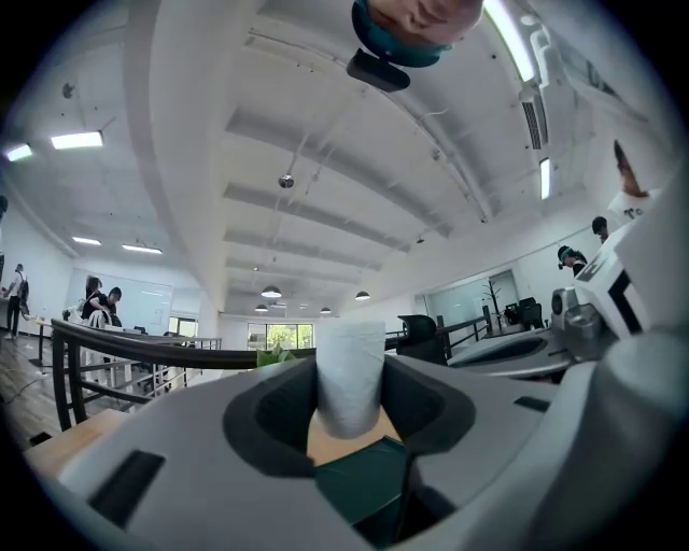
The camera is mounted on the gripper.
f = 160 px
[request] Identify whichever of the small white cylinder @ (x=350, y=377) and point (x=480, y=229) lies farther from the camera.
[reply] point (x=480, y=229)
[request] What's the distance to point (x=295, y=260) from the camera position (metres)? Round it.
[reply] That's 4.84 m.
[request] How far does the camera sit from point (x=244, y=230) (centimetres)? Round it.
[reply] About 358 cm.
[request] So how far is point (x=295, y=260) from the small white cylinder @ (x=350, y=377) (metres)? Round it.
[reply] Just about 5.02 m.
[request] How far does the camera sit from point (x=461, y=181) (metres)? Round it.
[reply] It's about 2.27 m away.
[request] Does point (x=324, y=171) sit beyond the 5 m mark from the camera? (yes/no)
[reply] No
